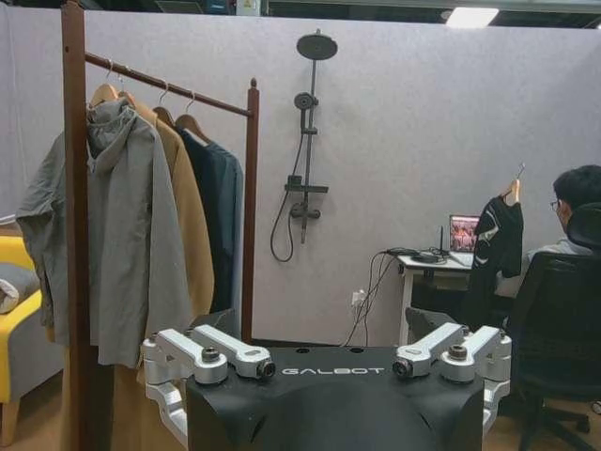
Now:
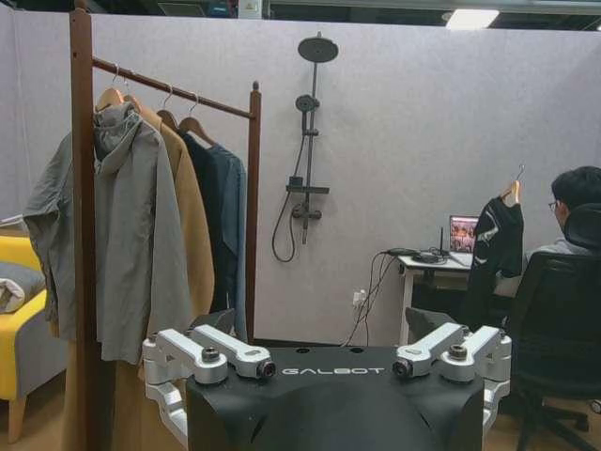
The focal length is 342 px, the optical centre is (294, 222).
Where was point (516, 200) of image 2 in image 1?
[517, 199]
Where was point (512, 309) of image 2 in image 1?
[513, 309]
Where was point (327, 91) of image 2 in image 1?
[326, 89]
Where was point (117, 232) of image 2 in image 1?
[112, 232]
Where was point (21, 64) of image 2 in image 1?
[15, 60]
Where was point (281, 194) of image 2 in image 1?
[279, 193]
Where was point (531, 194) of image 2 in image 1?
[531, 194]
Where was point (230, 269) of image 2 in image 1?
[228, 269]
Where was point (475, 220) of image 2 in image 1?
[476, 219]
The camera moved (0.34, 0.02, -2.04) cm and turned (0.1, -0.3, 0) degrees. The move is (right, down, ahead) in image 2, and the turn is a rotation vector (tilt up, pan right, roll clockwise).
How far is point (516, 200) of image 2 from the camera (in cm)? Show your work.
Same point in image 1: (517, 199)
Lens distortion: small
Without the rotation = (517, 199) rotated by (-0.1, 0.3, 0) degrees = (520, 200)
Parallax in x = 520 − 516 = 4 px, too small to triangulate
Depth ≈ 124.0 cm
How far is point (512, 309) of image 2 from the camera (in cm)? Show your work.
Same point in image 1: (513, 309)
Lens distortion: small
Without the rotation = (513, 309) rotated by (-0.1, 0.3, 0) degrees = (516, 310)
Parallax in x = 516 − 512 = 4 px, too small to triangulate
Depth ≈ 128.1 cm
